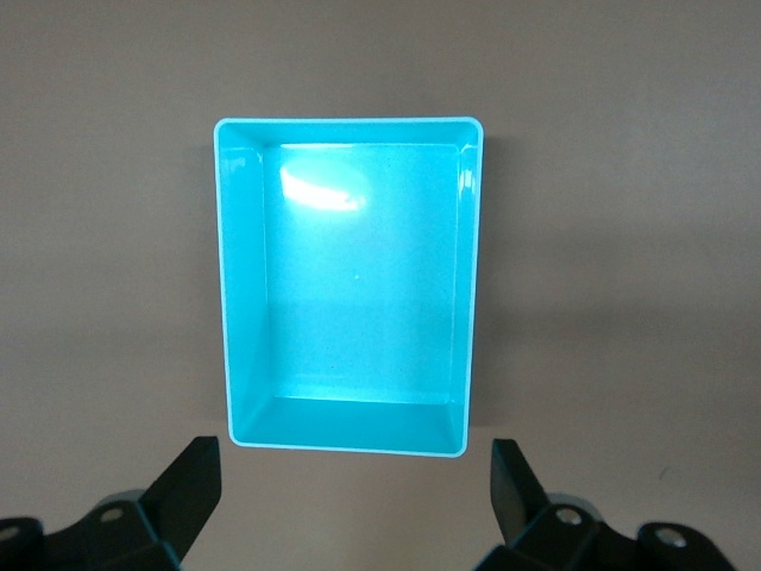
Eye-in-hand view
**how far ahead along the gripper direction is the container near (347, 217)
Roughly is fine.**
Approximately 37 cm

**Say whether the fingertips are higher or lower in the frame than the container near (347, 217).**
Lower

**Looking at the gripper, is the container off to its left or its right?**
Left

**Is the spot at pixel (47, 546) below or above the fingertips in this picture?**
Below

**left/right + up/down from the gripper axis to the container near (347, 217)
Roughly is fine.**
3 cm to the left; 11 cm up

